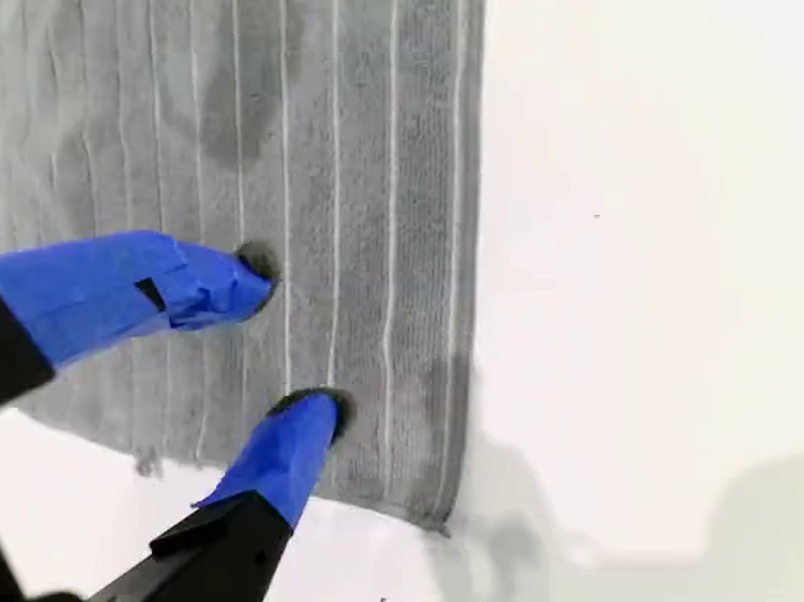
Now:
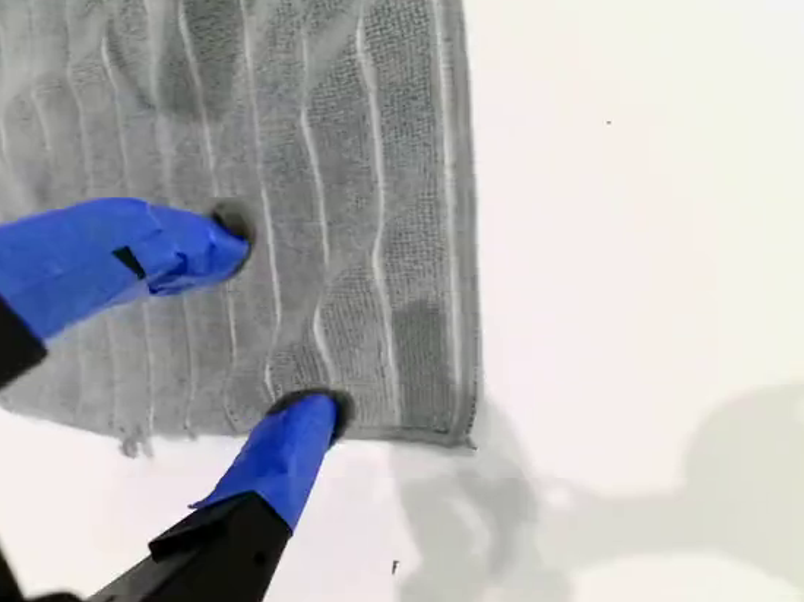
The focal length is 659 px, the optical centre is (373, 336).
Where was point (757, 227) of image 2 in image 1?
[725, 330]
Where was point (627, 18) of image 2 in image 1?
[621, 131]
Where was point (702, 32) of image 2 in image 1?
[686, 151]
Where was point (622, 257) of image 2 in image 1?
[603, 344]
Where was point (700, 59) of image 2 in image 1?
[683, 174]
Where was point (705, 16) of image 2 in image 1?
[690, 138]
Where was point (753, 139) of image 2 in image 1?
[725, 251]
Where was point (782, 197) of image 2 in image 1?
[749, 306]
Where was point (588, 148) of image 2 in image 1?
[579, 242]
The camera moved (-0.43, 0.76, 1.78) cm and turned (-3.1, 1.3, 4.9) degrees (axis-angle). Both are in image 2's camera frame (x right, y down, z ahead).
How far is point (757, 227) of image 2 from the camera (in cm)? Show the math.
Match in image 1: (725, 330)
Lens distortion: small
With the camera's turn undone = (725, 330) rotated by (3.1, -1.3, -4.9) degrees = (704, 265)
Disparity in x = 704 - 757 = -53 px
Pixels from centre = 704 - 373 = 331 px
Depth = (focal length * move right - pixels from centre * move ahead) / disparity = (659 * (-0.43) - 331 * 1.78) / (-53) = (-283.37 - 589.18) / (-53) = -872.55 / (-53) = 16.5 cm
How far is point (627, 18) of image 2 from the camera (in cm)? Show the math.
Match in image 1: (621, 131)
Lens distortion: small
With the camera's turn undone = (621, 131) rotated by (3.1, -1.3, -4.9) degrees = (589, 73)
Disparity in y = 73 - 18 = 55 px
Pixels from centre = 73 - 336 = -263 px
Depth = (focal length * move down - pixels from centre * move ahead) / disparity = (659 * 0.76 - (-263) * 1.78) / 55 = (500.84 - (-468.14)) / 55 = 968.98 / 55 = 17.6 cm
